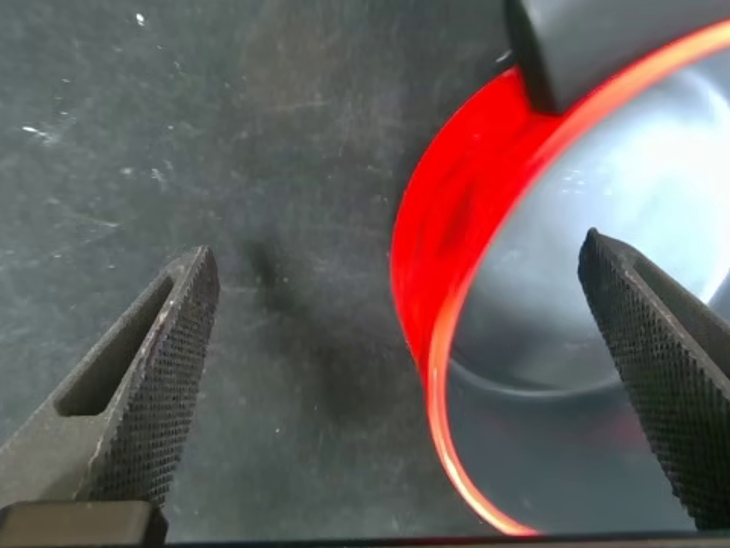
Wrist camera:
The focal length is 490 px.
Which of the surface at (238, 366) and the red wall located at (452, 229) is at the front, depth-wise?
the red wall located at (452, 229)
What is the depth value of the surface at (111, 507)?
6.1 cm
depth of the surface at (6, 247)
14.8 cm
